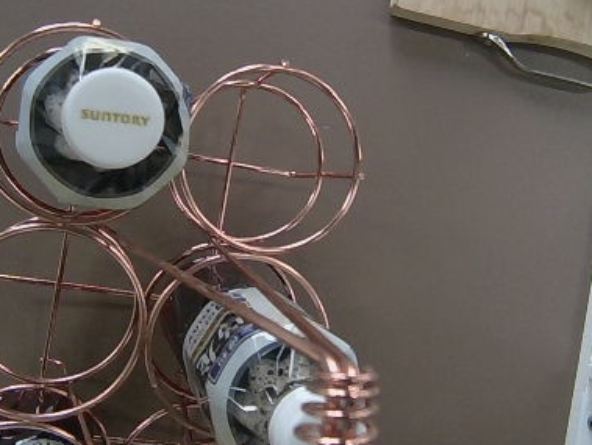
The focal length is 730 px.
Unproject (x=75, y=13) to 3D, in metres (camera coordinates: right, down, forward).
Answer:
(-0.140, -0.133, 0.454)

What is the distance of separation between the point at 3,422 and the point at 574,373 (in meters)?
0.350

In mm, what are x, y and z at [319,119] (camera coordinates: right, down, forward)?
(15, -67, 471)

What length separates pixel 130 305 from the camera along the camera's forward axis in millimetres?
449

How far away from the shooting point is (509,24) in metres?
0.474

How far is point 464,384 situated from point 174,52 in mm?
283

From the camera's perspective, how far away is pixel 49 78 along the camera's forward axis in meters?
0.263

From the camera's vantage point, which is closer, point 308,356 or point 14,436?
point 308,356

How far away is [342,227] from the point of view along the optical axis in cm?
47.0

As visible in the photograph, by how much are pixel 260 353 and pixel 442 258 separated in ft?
0.721

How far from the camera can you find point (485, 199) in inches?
18.99

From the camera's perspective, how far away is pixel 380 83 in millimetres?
477

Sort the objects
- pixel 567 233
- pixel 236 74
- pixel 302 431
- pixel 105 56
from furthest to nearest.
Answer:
pixel 567 233 > pixel 236 74 > pixel 105 56 > pixel 302 431

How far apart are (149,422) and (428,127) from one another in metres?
0.259

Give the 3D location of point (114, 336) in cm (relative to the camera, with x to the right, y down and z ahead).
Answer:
(-11.2, 7.1, 44.7)

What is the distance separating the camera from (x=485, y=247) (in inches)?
18.92

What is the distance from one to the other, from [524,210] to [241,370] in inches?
10.54

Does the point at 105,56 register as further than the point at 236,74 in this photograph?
No

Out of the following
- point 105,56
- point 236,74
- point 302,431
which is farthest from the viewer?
point 236,74

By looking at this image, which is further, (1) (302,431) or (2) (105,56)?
(2) (105,56)

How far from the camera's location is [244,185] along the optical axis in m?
0.463

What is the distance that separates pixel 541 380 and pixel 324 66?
24.7cm

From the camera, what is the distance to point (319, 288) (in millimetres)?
465
